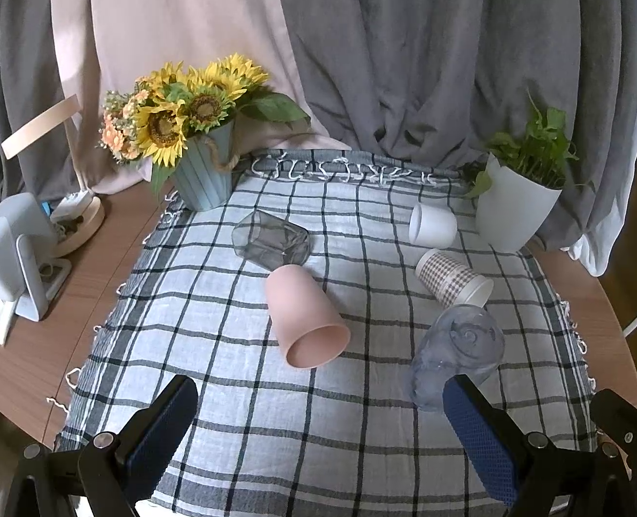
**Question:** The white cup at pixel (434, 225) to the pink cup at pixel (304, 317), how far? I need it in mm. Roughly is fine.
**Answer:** Close to 256 mm.

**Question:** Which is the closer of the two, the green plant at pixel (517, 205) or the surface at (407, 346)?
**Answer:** That's the surface at (407, 346).

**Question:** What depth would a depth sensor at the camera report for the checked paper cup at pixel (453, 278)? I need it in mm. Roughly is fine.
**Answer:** 345 mm.

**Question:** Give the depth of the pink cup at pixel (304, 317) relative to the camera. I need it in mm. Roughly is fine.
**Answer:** About 289 mm from the camera.

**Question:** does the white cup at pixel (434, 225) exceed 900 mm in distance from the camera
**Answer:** No

